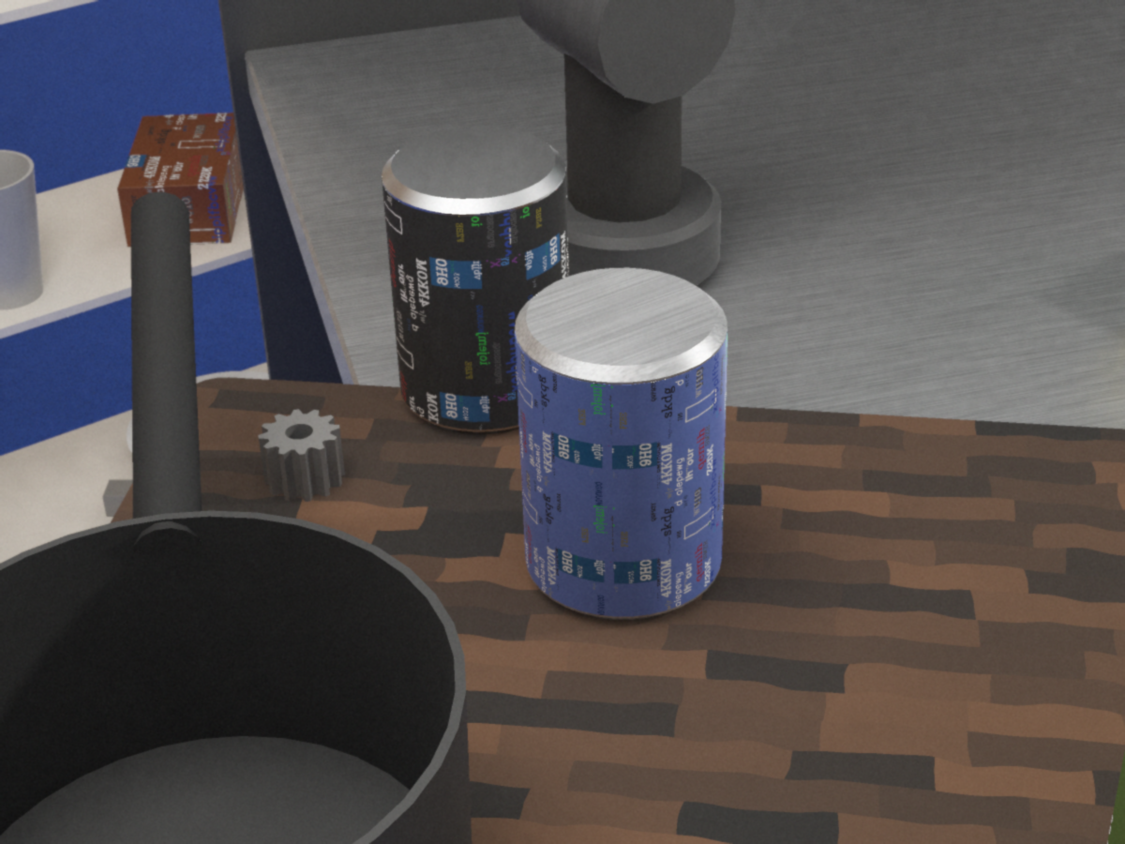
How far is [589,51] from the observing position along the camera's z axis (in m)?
0.814

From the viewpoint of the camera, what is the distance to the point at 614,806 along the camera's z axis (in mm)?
618

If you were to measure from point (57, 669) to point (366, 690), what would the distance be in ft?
0.321

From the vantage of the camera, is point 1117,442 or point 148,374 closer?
point 148,374

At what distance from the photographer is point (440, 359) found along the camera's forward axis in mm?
776

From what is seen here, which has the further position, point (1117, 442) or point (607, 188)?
point (607, 188)

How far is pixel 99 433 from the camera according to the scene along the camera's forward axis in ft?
6.257

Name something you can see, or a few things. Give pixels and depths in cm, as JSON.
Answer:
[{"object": "can", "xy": [470, 265], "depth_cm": 74.7}]

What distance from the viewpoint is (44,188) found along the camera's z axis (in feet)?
7.810

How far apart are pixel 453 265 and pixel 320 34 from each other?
17.64 inches

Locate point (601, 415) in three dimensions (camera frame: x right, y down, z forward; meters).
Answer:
(0.013, -0.002, 0.641)

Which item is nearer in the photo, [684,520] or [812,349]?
[684,520]

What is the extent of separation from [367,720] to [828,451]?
250mm

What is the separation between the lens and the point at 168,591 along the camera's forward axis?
0.609m

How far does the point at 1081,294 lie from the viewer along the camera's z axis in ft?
2.886

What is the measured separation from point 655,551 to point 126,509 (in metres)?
0.224

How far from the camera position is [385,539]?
0.739m

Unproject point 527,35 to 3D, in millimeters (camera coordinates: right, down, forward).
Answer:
(-21, -234, 1151)
